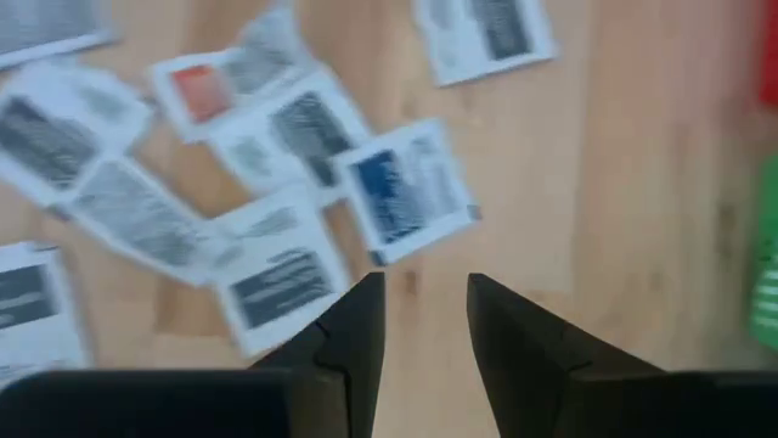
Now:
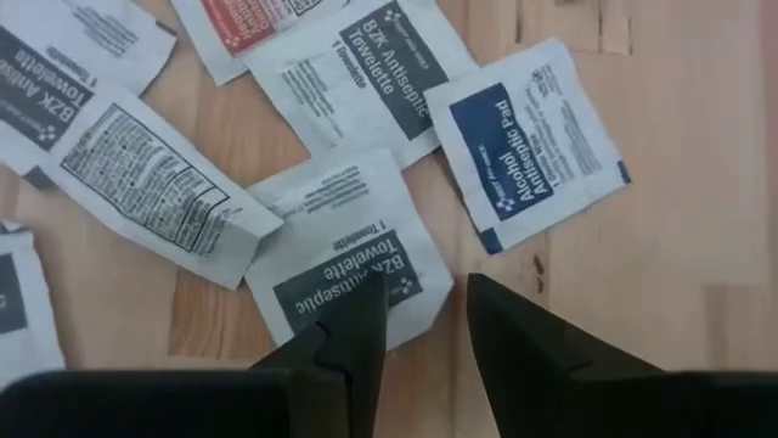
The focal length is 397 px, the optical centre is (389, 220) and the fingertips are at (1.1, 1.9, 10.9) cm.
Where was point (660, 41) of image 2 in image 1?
[509, 117]
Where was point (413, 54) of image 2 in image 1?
[327, 129]
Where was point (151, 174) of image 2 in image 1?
[141, 211]
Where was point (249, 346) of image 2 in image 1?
[213, 326]
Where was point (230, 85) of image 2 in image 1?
[195, 146]
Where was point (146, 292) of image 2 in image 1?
[139, 290]
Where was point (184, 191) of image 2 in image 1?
[164, 223]
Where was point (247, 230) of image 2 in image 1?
[210, 250]
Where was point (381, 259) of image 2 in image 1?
[303, 270]
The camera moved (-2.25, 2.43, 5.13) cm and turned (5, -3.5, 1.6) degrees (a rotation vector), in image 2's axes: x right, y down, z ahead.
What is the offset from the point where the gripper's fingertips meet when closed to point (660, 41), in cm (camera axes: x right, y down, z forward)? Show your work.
Same point in image 1: (509, 117)
Lens distortion: small
Corrected for the turn = (509, 117) rotated by (-5, 3.5, -1.6) degrees = (531, 148)
Shift in x = 531 - 660 = -129 px
Pixels from centre = 531 - 389 = 142 px
Depth = (focal length * move right - pixels from centre * move ahead) / shift = (397 * (-2.25) - 142 * 5.13) / (-129) = (-893.25 - 728.46) / (-129) = -1621.71 / (-129) = 12.6 cm
Right of the camera = (x - centre x) * depth / focal length = (660 - 389) * 12.6 / 397 = 8.6 cm
Down from the camera = (y - centre y) * depth / focal length = (41 - 220) * 12.6 / 397 = -5.7 cm
From the fingertips = (right, down, depth) - fingertips = (8.6, -5.7, 12.6) - (1.1, 1.9, 10.9) = (7.5, -7.6, 1.7) cm
Between the fingers? no
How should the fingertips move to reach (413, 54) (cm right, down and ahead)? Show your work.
Same point in image 1: (327, 129)
Lens distortion: small
Corrected for the turn = (327, 129) rotated by (-5, 3.5, -1.6) degrees = (350, 167)
Shift in y = 167 - 54 = 113 px
Pixels from centre = 167 - 220 = -53 px
Depth = (focal length * move down - pixels from centre * move ahead) / shift = (397 * 2.43 - (-53) * 5.13) / 113 = (964.71 - (-271.89)) / 113 = 1236.6 / 113 = 10.9 cm
Right of the camera = (x - centre x) * depth / focal length = (413 - 389) * 10.9 / 397 = 0.7 cm
Down from the camera = (y - centre y) * depth / focal length = (54 - 220) * 10.9 / 397 = -4.6 cm
From the fingertips = (right, down, depth) - fingertips = (0.7, -4.6, 10.9) - (1.1, 1.9, 10.9) = (-0.4, -6.5, 0.0) cm
Between the fingers? no
